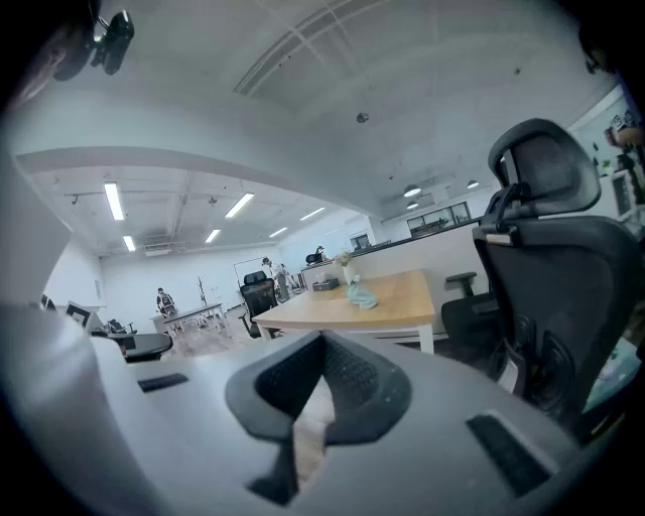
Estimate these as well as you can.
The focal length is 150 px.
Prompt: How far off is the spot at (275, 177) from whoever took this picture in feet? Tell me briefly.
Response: Close to 5.5ft.

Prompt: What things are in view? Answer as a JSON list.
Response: ["office chairs", "wooden-topped table", "light teal cloth-like item", "vase with flowers", "dark box", "ceiling lights", "people", "low partition wall", "gripper"]

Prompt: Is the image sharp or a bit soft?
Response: A bit soft

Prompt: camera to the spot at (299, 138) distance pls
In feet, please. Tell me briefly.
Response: Depth: 7.3ft.

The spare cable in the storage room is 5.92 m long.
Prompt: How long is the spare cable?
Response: 5.92 m

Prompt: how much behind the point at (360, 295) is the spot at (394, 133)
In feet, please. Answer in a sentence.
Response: The spot at (394, 133) is farther by 7.2ft.

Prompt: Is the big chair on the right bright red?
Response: No, it's black

